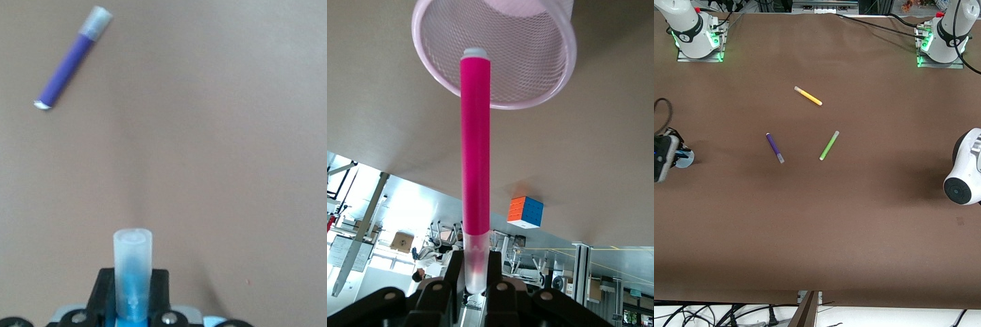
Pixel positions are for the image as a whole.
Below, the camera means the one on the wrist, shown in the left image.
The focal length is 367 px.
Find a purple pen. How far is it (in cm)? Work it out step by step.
Location: (71, 63)
Endpoints: (42, 109), (105, 8)
Span in the image = √((105 − 42)² + (109 − 8)²) = 119 px
Physical span ≈ 13.2 cm
Distance from the camera = focal length × physical span / span in the image = 367 × 13.2 / 119 = 40.7 cm
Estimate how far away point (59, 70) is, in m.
0.41
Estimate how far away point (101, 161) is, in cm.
39.8
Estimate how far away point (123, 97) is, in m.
0.39
